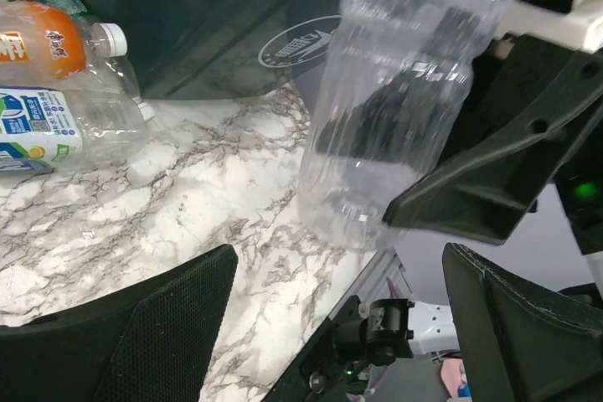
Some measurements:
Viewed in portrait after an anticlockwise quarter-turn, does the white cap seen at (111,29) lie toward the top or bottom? bottom
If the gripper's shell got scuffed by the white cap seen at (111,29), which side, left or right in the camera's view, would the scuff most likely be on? left
